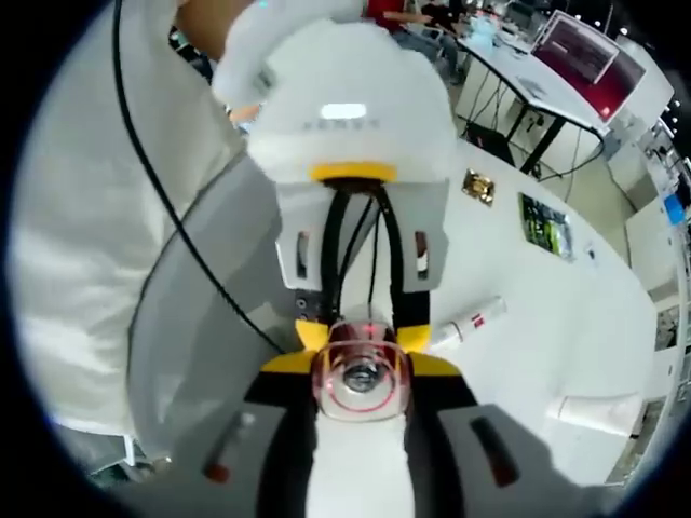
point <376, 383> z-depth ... 8.0cm.
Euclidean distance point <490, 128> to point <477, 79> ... 43.5cm.
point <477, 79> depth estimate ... 113.8cm.
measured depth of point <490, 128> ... 141.2cm.
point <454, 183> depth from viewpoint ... 35.2cm.
